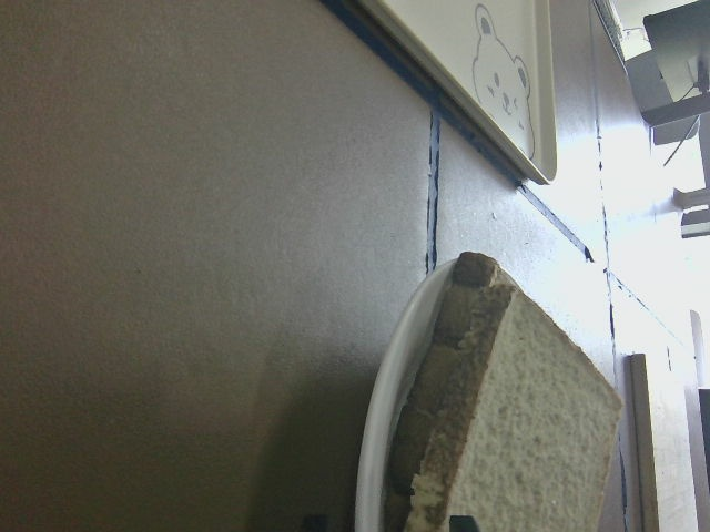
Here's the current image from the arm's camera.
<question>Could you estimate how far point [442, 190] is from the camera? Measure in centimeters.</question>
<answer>~28.7cm.</answer>
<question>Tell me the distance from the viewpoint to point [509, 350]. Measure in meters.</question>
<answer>~0.177m.</answer>
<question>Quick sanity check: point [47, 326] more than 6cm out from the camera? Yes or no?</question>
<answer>Yes.</answer>
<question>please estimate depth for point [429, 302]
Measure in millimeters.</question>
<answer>~185mm.</answer>
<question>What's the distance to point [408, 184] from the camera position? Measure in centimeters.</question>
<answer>~26.0cm.</answer>
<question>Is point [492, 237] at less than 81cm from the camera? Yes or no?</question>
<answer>Yes.</answer>
